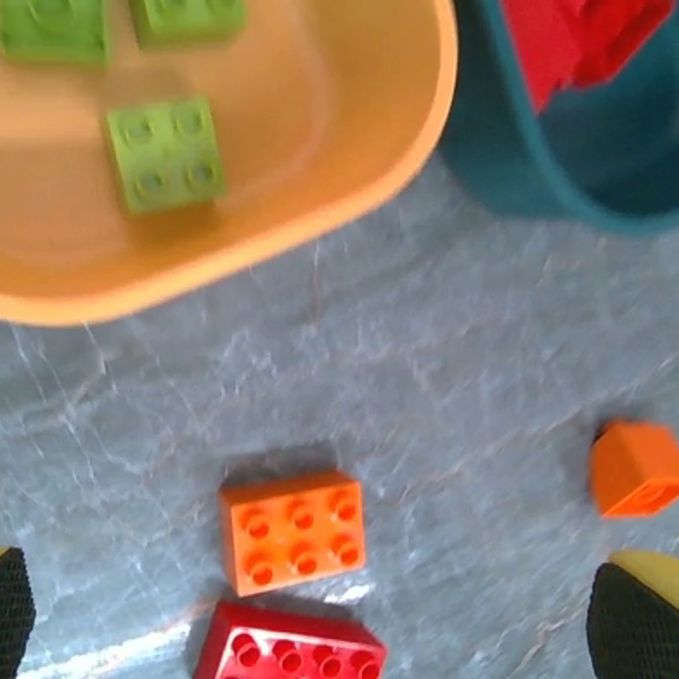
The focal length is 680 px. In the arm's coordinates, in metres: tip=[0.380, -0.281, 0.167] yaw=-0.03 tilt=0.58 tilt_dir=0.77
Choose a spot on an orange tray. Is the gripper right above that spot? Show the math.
Orange tray: at (68, 297)
Where the gripper would land: (131, 415)
Offset right in the image ≈ -0.024 m
Offset up in the image ≈ 0.039 m
Image right, in the arm's axes = (cos(yaw), sin(yaw)) = (cos(-0.03), sin(-0.03)) = (1.000, -0.030)
Image up, in the arm's axes = (-sin(yaw), cos(yaw)) = (0.030, 1.000)
Move = offset right × image right + offset up × image up = -0.024 × (1.000, -0.030) + 0.039 × (0.030, 1.000) = (-0.023, 0.040) m
Target = tip + move = (0.380, -0.281) + (-0.023, 0.040) = (0.357, -0.241) m
Length of the move = √((-0.023)² + 0.040²) = 0.046 m
Lined up (within 0.02 m)? 0.046 ≥ 0.02, so no
